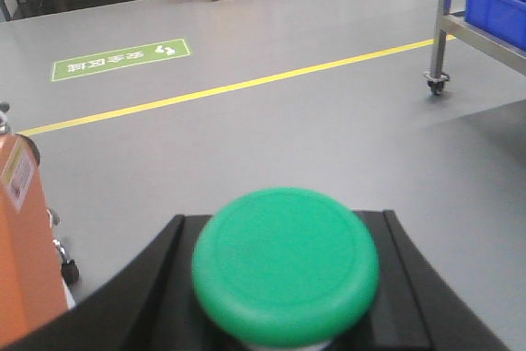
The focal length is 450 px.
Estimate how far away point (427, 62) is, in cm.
234.7
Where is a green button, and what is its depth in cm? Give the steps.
Pixel: (285, 261)
Opposite edges: (193, 267), (378, 267)
Apparent span = 378 − 193 = 185 px
Actual span ≈ 3.6 cm
Depth = focal length × actual span / apparent span = 450 × 3.6 / 185 = 8.8 cm
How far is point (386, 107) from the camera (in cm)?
203.1
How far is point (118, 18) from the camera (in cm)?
324.2
